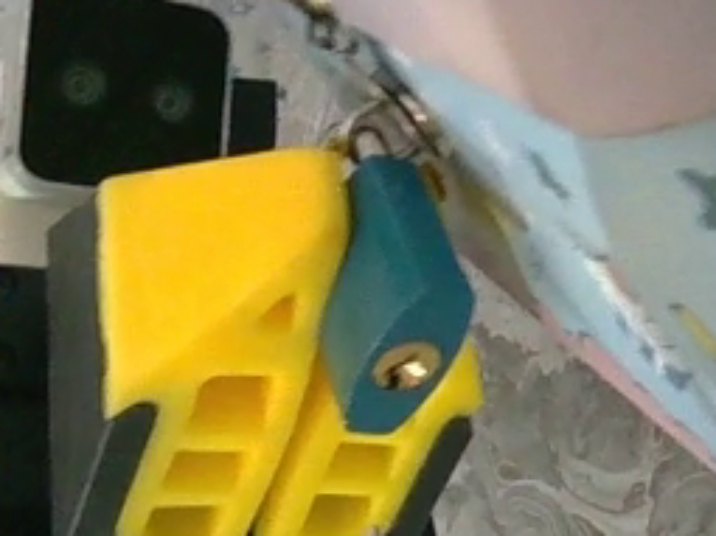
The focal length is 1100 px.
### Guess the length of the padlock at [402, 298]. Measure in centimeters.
It measures roughly 3.4 centimetres.

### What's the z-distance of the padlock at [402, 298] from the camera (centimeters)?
It's about 12.3 centimetres away.

